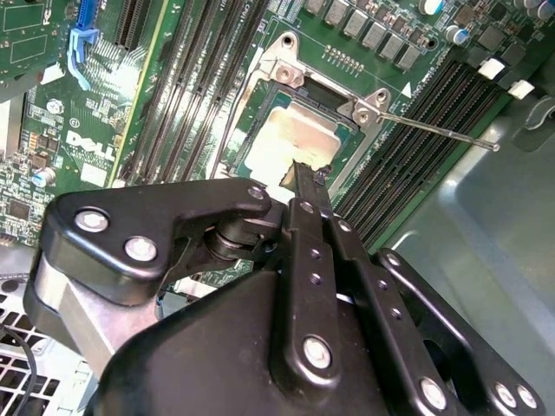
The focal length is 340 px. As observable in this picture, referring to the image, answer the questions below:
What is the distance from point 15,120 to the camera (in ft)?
0.575

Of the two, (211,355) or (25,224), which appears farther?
(25,224)

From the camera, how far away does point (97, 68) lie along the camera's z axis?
167 mm

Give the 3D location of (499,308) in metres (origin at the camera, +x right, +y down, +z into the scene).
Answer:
(0.097, 0.044, 0.147)

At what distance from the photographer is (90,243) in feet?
0.209

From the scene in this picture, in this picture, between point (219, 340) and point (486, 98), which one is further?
point (486, 98)

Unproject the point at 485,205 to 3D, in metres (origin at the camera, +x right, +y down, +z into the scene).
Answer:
(0.110, 0.000, 0.179)

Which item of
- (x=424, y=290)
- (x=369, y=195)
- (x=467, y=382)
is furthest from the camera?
(x=369, y=195)

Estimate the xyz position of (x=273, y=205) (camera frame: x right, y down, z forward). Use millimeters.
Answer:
(-1, 0, 123)

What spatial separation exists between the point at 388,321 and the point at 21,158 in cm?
21.1

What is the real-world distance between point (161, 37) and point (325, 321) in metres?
0.128

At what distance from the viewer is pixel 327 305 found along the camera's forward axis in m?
0.075

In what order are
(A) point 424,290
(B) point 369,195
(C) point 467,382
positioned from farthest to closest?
1. (B) point 369,195
2. (A) point 424,290
3. (C) point 467,382

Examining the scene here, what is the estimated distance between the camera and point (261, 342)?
66 millimetres

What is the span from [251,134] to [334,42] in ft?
0.201

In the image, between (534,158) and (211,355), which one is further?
(534,158)

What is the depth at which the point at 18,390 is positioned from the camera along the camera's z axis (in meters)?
0.218

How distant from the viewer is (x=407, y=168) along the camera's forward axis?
0.653 feet

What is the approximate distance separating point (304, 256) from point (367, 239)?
149mm

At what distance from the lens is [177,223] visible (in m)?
0.083

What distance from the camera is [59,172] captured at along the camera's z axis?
0.198 meters

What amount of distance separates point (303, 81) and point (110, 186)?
0.358 ft

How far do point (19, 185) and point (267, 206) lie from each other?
0.174 metres
